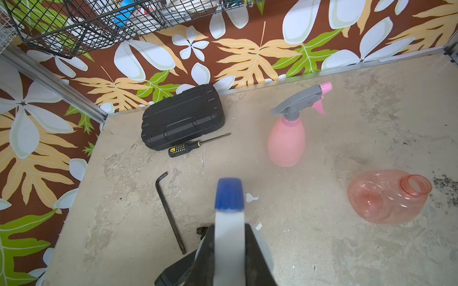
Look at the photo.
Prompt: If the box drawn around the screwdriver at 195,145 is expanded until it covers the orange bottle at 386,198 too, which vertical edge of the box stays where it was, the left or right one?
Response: left

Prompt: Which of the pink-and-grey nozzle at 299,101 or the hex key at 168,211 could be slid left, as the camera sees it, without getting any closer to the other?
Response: the hex key

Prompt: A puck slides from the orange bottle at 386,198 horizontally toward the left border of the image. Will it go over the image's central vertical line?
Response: yes

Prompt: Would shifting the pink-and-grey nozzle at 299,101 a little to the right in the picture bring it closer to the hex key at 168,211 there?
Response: no

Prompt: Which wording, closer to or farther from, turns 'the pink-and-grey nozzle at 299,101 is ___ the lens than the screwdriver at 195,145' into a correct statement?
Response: closer to

